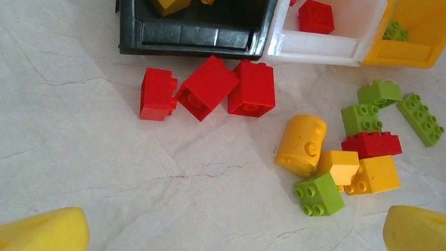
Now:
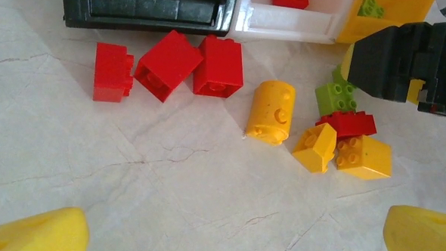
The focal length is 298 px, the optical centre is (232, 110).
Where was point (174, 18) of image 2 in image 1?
[213, 45]
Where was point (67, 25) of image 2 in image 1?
[121, 52]
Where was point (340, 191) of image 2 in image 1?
[367, 209]
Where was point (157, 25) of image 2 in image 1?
[198, 51]
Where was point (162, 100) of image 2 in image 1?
[200, 120]
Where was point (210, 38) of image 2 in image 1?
[245, 62]
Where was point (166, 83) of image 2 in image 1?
[206, 104]
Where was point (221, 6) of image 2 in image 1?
[255, 33]
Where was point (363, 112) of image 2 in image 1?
[388, 132]
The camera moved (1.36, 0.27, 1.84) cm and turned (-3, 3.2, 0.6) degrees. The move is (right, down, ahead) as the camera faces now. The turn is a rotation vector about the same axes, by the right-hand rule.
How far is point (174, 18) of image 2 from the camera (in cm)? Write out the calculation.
In image 1: (213, 45)
Lens distortion: small
Corrected for the turn = (213, 45) rotated by (3, -3.2, -0.6) degrees = (195, 28)
Shift in x = 195 - 174 = 21 px
Pixels from centre = 195 - 232 = -37 px
Depth = (focal length × move right - pixels from centre × move ahead) / shift = (298 × 1.36 - (-37) × 1.84) / 21 = (405.28 - (-68.08)) / 21 = 473.36 / 21 = 22.5 cm
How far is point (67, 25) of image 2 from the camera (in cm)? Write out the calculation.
In image 1: (121, 52)
Lens distortion: small
Corrected for the turn = (121, 52) rotated by (3, -3.2, -0.6) degrees = (99, 35)
Shift in x = 99 - 67 = 32 px
Pixels from centre = 99 - 232 = -133 px
Depth = (focal length × move right - pixels from centre × move ahead) / shift = (298 × 1.36 - (-133) × 1.84) / 32 = (405.28 - (-244.72)) / 32 = 650 / 32 = 20.3 cm
